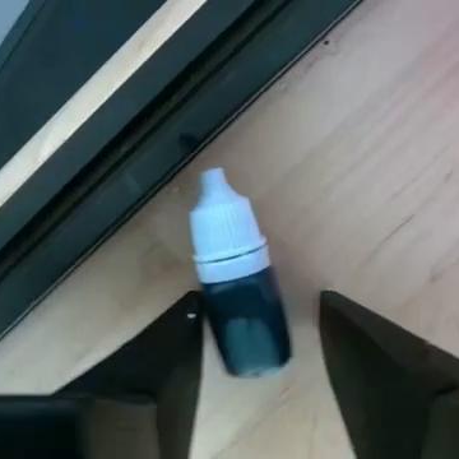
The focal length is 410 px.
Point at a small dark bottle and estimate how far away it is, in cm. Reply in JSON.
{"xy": [236, 273], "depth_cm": 8.9}
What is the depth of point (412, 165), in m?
0.093
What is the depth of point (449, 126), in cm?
9.1
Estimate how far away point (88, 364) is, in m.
0.108
